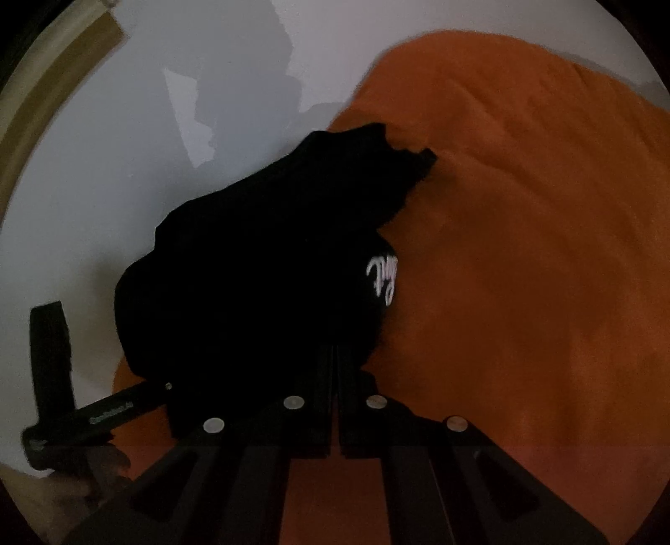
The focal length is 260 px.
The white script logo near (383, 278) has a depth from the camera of 0.187 m.
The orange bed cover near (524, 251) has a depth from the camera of 0.152 m.
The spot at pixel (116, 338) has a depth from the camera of 0.309 m.
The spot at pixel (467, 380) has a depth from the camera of 0.134 m.
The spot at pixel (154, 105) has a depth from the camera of 0.207 m.
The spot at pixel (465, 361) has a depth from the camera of 0.140 m.
